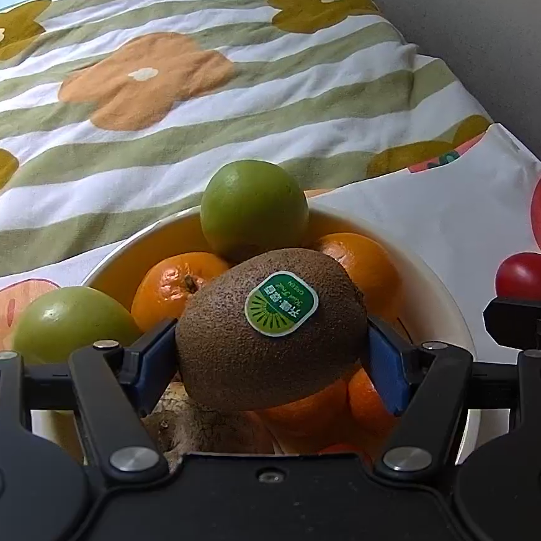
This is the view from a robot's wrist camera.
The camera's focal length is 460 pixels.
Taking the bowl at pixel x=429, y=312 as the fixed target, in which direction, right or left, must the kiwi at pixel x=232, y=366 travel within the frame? Right
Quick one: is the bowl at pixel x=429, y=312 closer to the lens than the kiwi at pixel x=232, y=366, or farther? Farther
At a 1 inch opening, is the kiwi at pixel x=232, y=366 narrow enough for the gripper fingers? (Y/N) N
